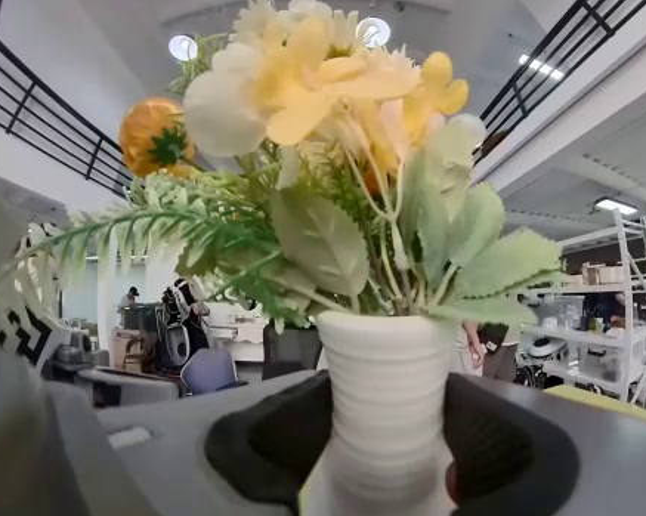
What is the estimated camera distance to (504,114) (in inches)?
80.45

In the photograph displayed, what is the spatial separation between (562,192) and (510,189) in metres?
1.417

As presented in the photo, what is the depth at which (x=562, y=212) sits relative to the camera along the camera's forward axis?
266.5 centimetres

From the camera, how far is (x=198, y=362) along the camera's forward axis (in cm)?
158.7

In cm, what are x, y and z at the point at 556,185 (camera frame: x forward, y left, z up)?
(199.0, -318.4, 110.6)

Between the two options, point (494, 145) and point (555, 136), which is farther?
point (494, 145)

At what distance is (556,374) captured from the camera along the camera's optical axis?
1.228m

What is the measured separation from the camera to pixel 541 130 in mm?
1274

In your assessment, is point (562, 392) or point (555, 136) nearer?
point (562, 392)

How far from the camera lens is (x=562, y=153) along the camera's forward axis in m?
1.134

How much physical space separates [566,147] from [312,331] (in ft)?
8.433

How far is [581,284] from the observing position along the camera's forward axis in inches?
42.80

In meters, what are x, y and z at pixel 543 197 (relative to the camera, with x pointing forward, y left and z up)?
(2.394, -3.388, 1.039)

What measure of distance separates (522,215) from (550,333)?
110.89 inches

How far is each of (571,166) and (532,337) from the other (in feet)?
6.618

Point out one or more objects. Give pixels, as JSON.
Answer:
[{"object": "potted flower", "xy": [382, 439]}]

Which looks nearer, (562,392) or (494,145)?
(562,392)

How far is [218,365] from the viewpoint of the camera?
5.139 feet
